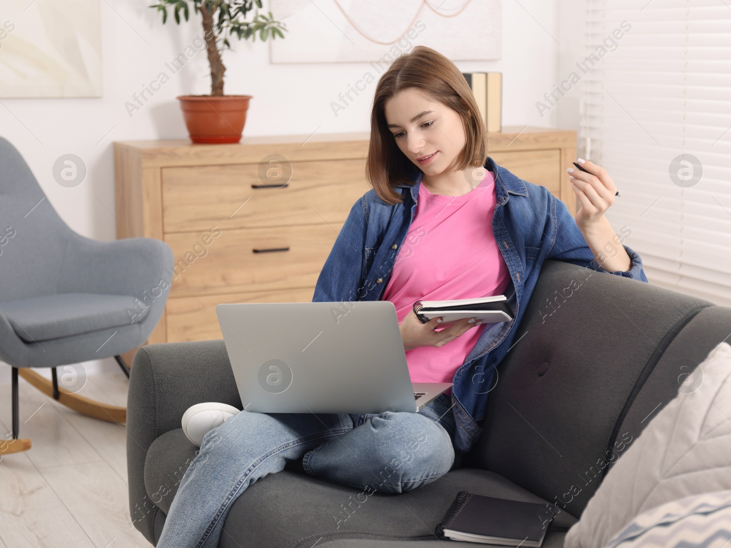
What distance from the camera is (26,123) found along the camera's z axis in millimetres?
3351

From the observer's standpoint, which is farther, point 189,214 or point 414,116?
point 189,214

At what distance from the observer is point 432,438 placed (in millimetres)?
1531

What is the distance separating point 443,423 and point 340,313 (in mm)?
405

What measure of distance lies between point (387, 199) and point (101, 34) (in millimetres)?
2076

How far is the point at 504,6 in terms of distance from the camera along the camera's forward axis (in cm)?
397

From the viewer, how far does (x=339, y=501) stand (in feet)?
4.85

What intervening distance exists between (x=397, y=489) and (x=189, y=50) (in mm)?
2532

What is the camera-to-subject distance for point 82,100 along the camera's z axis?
135 inches

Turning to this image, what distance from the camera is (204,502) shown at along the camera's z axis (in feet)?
4.95

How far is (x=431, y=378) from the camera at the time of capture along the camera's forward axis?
67.3 inches

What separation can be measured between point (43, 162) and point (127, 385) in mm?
976

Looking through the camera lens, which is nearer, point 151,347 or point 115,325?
point 151,347

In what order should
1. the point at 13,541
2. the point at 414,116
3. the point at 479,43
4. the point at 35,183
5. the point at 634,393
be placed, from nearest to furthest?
the point at 634,393
the point at 414,116
the point at 13,541
the point at 35,183
the point at 479,43

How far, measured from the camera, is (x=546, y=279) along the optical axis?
1752 millimetres

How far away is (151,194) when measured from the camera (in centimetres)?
311

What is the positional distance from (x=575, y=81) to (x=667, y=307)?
274cm

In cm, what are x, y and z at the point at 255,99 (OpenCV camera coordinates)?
(-48, -77, 365)

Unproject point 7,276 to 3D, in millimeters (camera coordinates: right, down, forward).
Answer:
(-1295, 9, 3032)

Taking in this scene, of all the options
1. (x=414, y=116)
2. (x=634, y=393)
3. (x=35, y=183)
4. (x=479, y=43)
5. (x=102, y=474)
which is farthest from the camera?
(x=479, y=43)

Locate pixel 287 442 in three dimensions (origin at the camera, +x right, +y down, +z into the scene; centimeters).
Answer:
(-15, 33, 161)

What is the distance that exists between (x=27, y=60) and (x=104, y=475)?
1.71 metres

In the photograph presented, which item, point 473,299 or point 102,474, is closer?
point 473,299
